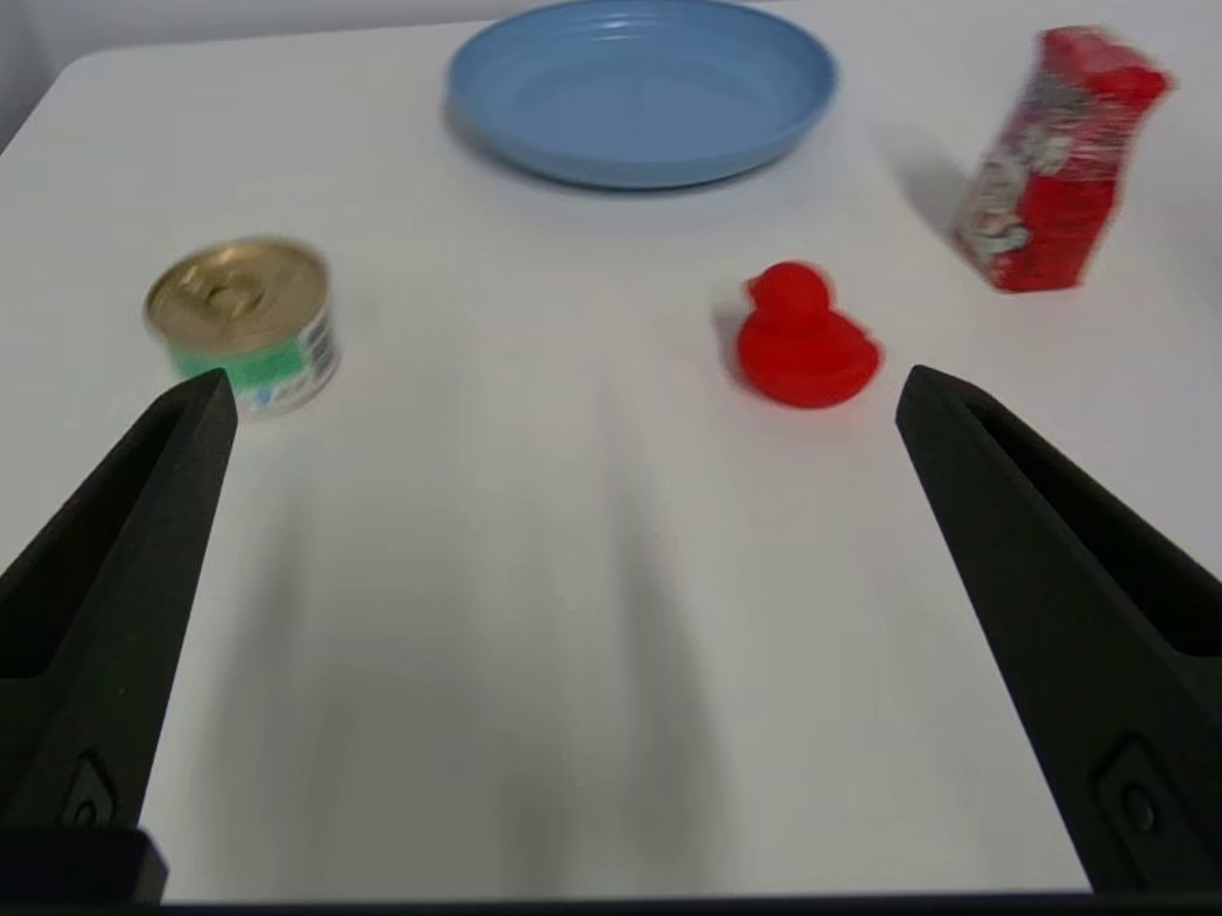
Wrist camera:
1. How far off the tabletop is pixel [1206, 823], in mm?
148 mm
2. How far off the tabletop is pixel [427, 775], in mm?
0 mm
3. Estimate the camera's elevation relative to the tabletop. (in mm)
221 mm
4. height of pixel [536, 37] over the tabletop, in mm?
17 mm
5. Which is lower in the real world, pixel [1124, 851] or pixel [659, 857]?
pixel [659, 857]
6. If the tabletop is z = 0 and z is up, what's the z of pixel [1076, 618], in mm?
146 mm
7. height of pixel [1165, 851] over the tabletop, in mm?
141 mm
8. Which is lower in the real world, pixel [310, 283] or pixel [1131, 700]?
pixel [310, 283]
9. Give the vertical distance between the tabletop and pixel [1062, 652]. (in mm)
141 mm
